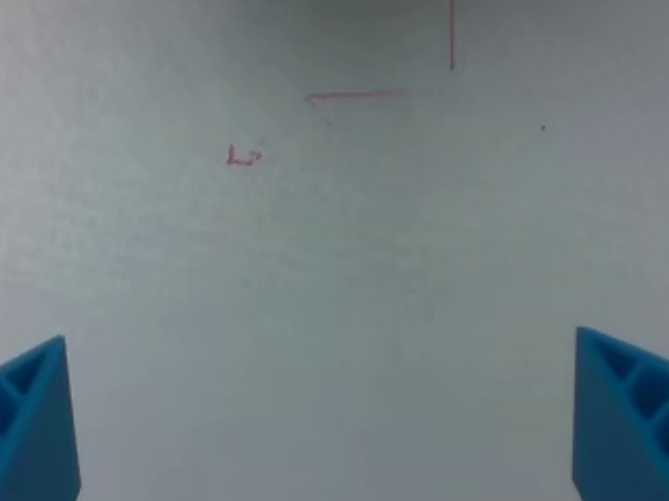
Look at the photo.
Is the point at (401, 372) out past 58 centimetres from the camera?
nope
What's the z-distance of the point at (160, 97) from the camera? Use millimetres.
351 millimetres
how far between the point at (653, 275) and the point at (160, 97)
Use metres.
0.152 metres
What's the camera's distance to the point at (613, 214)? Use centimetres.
37.0 centimetres
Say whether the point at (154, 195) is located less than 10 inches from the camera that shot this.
nope
